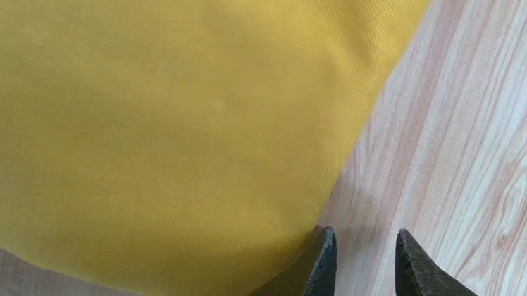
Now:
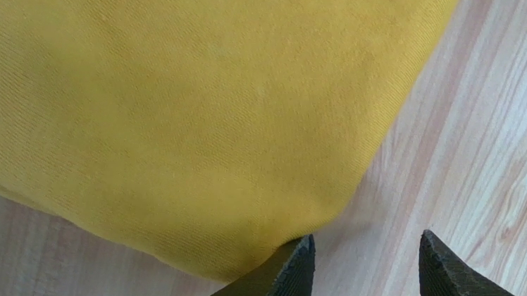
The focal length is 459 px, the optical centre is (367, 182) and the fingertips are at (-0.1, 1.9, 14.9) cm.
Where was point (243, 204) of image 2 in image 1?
[205, 213]
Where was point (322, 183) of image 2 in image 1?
[287, 195]
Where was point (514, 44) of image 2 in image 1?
[495, 40]
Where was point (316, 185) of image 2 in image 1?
[281, 197]
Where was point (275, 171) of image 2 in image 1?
[237, 185]
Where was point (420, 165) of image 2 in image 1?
[400, 170]
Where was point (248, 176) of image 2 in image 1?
[209, 190]
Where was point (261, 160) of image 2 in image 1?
[222, 174]
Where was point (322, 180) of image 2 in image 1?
[287, 193]
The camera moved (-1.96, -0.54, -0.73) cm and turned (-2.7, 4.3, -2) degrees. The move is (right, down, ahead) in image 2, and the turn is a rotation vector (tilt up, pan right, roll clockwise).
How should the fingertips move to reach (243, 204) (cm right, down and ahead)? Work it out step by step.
Same point in image 1: (205, 213)
Lens distortion: small
With the camera's turn undone = (205, 213) rotated by (2.7, -4.3, 2) degrees = (165, 185)
Shift in x = 165 - 243 = -78 px
Pixels from centre = 165 - 367 = -202 px
Depth = (focal length * move right - pixels from centre * move ahead) / shift = (459 * (-1.96) - (-202) * (-0.73)) / (-78) = (-899.64 - 147.46) / (-78) = -1047.1 / (-78) = 13.4 cm
Right of the camera = (x - centre x) * depth / focal length = (243 - 367) * 13.4 / 459 = -3.6 cm
Down from the camera = (y - centre y) * depth / focal length = (204 - 182) * 13.4 / 459 = 0.6 cm
From the fingertips = (right, down, depth) - fingertips = (-3.6, 0.6, 13.4) - (-0.1, 1.9, 14.9) = (-3.5, -1.3, -1.5) cm
Between the fingers? no
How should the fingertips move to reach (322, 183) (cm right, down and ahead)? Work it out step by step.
Same point in image 1: (287, 195)
Lens distortion: small
With the camera's turn undone = (287, 195) rotated by (2.7, -4.3, 2) degrees = (251, 170)
Shift in x = 251 - 322 = -71 px
Pixels from centre = 251 - 367 = -116 px
Depth = (focal length * move right - pixels from centre * move ahead) / shift = (459 * (-1.96) - (-116) * (-0.73)) / (-71) = (-899.64 - 84.68) / (-71) = -984.32 / (-71) = 13.9 cm
Right of the camera = (x - centre x) * depth / focal length = (322 - 367) * 13.9 / 459 = -1.4 cm
Down from the camera = (y - centre y) * depth / focal length = (183 - 182) * 13.9 / 459 = 0.0 cm
From the fingertips = (right, down, depth) - fingertips = (-1.4, 0.0, 13.9) - (-0.1, 1.9, 14.9) = (-1.3, -1.9, -1.0) cm
Between the fingers? no
